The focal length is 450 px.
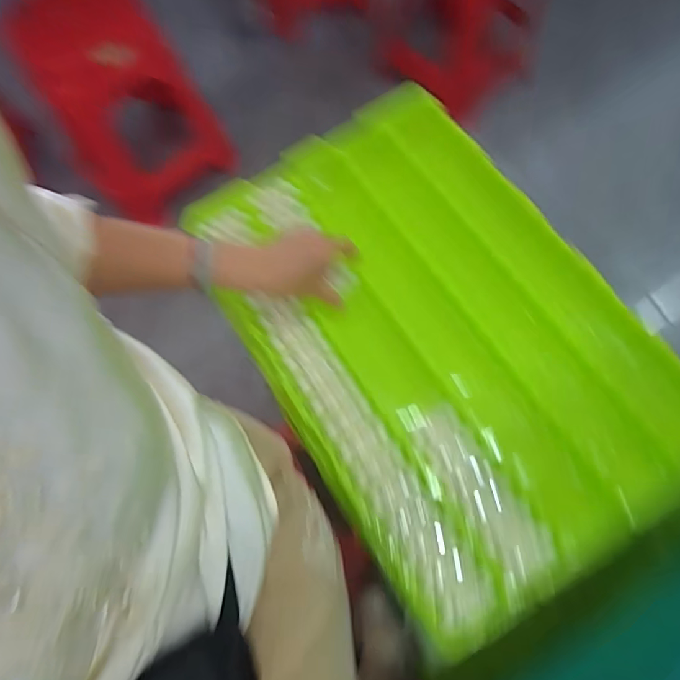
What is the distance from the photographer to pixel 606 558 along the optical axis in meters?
0.44

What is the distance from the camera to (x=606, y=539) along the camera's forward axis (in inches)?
17.68

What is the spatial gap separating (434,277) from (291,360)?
0.21 m

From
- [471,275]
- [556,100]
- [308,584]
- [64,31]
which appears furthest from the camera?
[556,100]

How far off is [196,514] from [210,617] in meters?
0.07

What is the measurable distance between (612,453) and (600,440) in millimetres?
17

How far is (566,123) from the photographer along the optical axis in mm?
1488

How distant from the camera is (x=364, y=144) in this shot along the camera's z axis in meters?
0.63

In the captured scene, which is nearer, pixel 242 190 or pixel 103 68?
pixel 242 190

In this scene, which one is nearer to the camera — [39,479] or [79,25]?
[39,479]

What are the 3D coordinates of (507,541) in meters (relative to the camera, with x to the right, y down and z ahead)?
(0.172, 0.207, 0.452)

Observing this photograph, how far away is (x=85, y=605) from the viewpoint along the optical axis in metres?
0.21

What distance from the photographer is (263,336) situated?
54.1cm

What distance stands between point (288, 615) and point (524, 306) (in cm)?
41.4

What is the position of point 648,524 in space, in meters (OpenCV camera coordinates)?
(0.317, 0.190, 0.449)

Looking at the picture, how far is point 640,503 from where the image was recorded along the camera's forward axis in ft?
1.50

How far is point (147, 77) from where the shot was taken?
1.07 meters

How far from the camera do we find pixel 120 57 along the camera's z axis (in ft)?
3.30

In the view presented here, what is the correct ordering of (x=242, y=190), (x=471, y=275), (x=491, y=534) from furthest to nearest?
(x=242, y=190)
(x=471, y=275)
(x=491, y=534)

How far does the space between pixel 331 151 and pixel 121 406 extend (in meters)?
0.52

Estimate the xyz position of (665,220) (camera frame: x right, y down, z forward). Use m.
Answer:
(1.081, -0.395, 1.479)

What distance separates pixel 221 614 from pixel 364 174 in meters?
0.54

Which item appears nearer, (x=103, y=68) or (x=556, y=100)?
(x=103, y=68)
